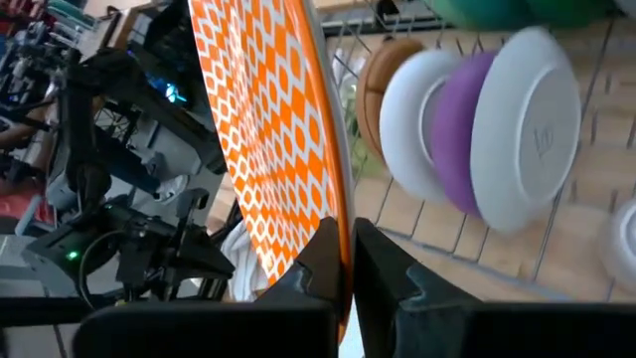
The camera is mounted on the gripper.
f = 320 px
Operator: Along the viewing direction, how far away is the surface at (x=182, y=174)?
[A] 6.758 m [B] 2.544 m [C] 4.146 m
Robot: [B] 2.544 m
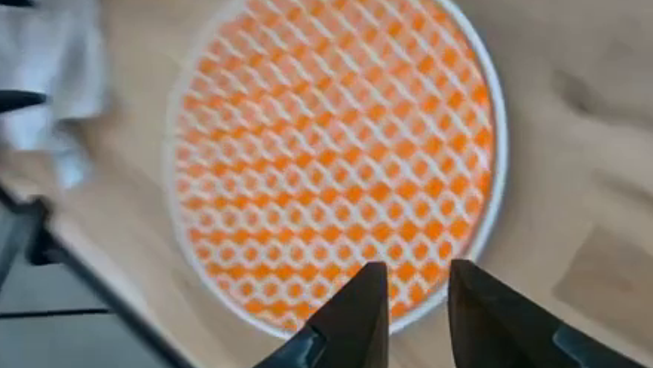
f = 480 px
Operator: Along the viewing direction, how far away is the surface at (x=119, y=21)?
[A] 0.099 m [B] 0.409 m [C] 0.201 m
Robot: [B] 0.409 m
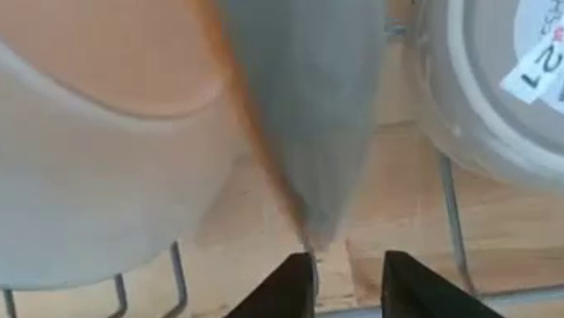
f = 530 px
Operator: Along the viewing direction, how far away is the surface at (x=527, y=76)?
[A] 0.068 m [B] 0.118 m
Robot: [B] 0.118 m
